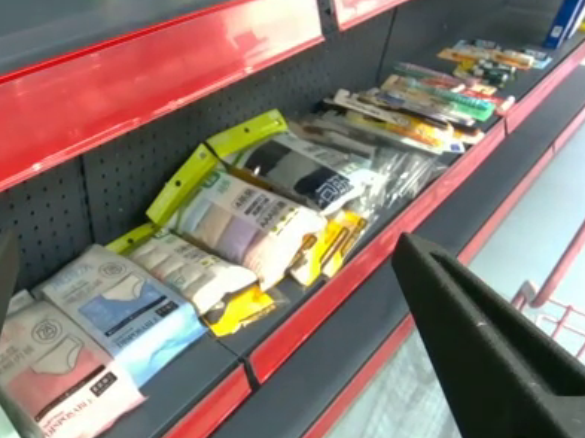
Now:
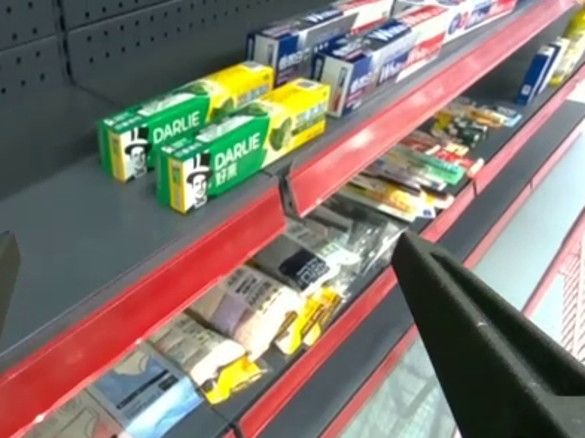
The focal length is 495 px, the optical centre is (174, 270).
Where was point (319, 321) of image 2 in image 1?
[341, 248]
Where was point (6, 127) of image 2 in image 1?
out of view
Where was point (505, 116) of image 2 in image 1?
[534, 59]
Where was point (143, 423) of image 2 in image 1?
[137, 353]
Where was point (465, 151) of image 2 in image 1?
[492, 91]
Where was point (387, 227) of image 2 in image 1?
[413, 156]
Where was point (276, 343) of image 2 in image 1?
[291, 272]
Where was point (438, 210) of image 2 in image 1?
[467, 146]
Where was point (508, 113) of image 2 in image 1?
[537, 56]
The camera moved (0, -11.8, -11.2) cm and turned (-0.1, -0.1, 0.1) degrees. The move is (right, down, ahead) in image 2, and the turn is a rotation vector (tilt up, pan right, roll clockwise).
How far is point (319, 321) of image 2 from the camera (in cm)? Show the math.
Match in image 1: (341, 248)
Lens distortion: small
Corrected for the turn = (341, 248) rotated by (0.1, 0.1, -0.1) degrees = (342, 247)
Shift in y = 247 - 321 = -74 px
Pixels from centre = 247 - 270 = -23 px
Depth = (focal length × move down - pixels from centre × move ahead) / shift = (495 × (-11.8) - (-23) × (-11.2)) / (-74) = (-5841 - 257.6) / (-74) = -6098.6 / (-74) = 82.4 cm
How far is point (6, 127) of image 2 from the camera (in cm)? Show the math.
Match in image 1: out of view, so can't triangulate
Depth by eye ≈ 51.5 cm
